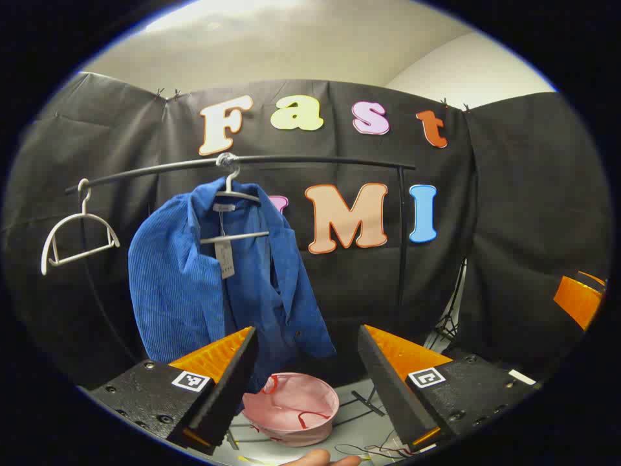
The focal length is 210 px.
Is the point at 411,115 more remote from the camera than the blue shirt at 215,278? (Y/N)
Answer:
Y
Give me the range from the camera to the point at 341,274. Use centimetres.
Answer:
77.3 centimetres
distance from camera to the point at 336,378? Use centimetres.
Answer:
78.6 centimetres
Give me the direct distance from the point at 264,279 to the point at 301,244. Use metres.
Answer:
0.347 metres
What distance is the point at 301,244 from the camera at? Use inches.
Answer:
29.9 inches
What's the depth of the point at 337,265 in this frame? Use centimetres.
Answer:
77.2 centimetres
